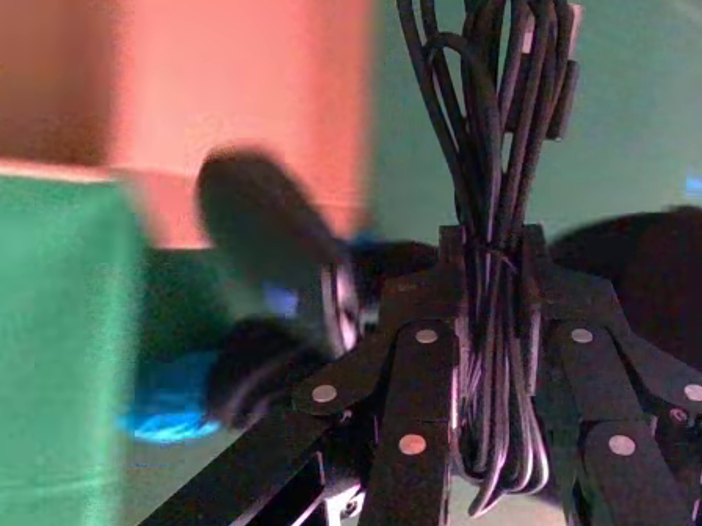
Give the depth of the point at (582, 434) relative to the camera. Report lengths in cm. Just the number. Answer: 8.8
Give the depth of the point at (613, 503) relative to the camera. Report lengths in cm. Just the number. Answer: 7.5
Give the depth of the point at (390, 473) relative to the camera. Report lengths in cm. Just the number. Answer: 8.4
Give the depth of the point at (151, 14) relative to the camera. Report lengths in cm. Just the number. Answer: 42.0
